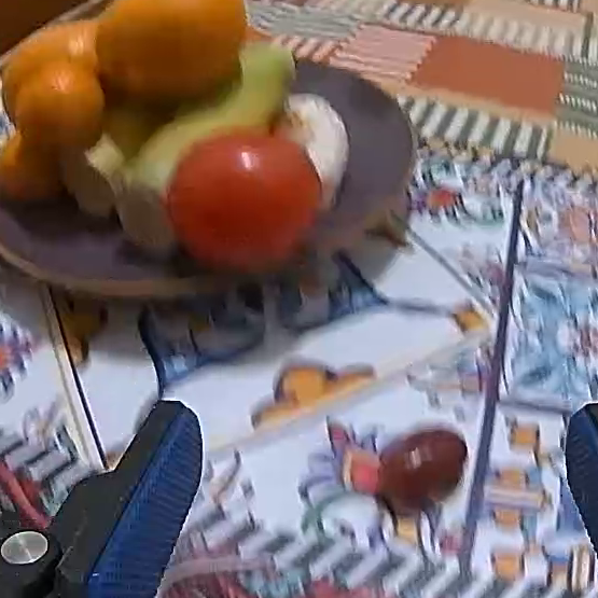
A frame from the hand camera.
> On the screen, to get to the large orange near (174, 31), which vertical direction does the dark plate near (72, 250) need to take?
up
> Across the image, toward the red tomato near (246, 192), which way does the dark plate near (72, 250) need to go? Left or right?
right
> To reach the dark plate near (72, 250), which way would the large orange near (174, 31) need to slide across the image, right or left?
left
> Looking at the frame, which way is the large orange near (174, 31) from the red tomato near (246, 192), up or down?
up
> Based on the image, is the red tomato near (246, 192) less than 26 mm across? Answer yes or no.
No.
